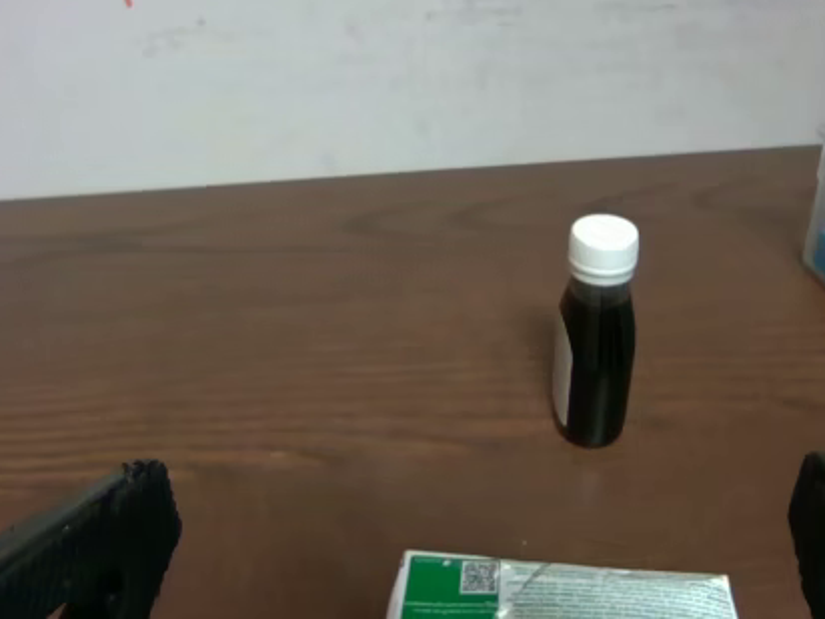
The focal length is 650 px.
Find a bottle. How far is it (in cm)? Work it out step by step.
Pixel: (597, 319)
Endpoints: (557, 328), (633, 332)
Size in the image = √((633 − 557)² + (332 − 328)²) = 76 px
Actual size ≈ 3.4 cm
Depth = focal length × actual size / size in the image = 650 × 3.4 / 76 = 29.1 cm
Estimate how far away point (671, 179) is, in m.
0.584
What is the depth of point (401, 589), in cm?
22.7
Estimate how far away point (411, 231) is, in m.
0.516
